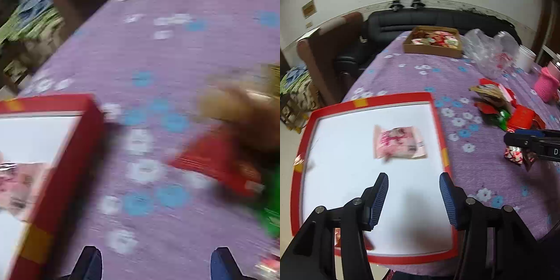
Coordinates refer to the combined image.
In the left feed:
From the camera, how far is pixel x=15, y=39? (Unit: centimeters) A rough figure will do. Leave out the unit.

161

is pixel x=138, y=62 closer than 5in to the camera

no

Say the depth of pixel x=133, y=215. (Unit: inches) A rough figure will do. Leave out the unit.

7

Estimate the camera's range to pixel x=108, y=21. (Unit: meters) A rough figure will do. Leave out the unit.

0.38

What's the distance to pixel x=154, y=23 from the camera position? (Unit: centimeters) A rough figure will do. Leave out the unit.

33

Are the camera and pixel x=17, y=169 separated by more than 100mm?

yes

